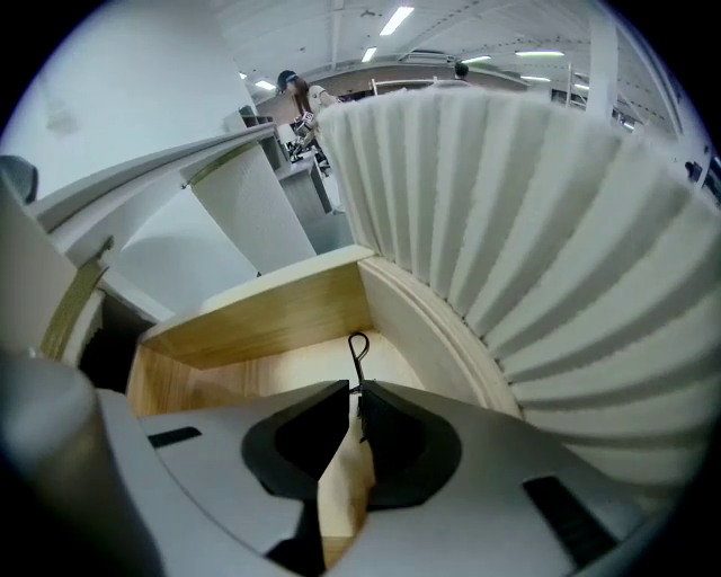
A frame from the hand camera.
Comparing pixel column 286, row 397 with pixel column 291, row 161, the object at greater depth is pixel column 291, row 161.
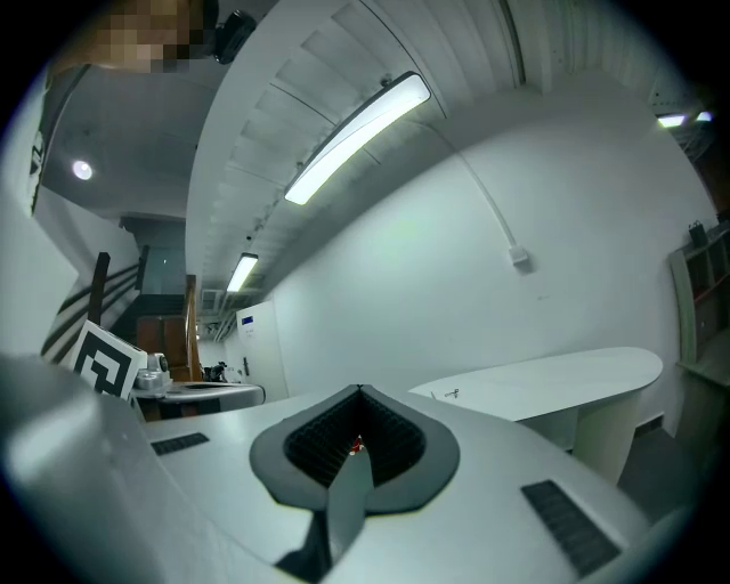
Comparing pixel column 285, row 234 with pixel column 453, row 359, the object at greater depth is pixel column 285, row 234.
